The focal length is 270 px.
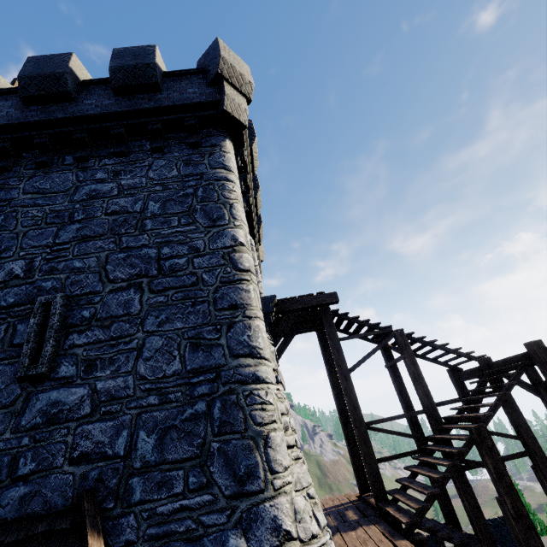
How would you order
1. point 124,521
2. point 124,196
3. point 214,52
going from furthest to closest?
point 214,52 > point 124,196 > point 124,521

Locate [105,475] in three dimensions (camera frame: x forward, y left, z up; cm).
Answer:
(402, 247, -297)

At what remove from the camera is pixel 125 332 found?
16.7 feet

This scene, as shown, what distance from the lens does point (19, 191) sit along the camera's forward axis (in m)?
6.91

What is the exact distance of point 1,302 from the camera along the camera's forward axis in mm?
5398

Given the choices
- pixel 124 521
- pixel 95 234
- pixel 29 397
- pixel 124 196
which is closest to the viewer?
pixel 124 521

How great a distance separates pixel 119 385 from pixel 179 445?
1452 mm

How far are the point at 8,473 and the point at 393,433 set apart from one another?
8.69 metres

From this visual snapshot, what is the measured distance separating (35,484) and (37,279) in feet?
12.1

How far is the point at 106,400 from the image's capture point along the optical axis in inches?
178

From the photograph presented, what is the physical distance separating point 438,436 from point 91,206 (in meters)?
10.9

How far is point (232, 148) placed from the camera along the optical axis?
26.9ft

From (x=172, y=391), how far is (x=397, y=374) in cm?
875

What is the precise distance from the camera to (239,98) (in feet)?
27.5

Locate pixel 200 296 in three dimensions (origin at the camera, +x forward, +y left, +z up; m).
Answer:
(5.43, 1.45, -0.45)

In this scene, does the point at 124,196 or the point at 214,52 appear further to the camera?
the point at 214,52

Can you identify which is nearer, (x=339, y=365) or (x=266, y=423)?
(x=266, y=423)

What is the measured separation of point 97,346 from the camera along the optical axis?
4.95m

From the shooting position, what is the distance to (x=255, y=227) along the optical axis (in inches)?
512

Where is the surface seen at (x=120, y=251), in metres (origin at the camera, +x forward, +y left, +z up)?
(5.96, 3.33, 0.48)

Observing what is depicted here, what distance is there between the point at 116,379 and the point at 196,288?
2.05 m

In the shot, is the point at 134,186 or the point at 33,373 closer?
the point at 33,373

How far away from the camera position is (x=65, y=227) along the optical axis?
6.31 m
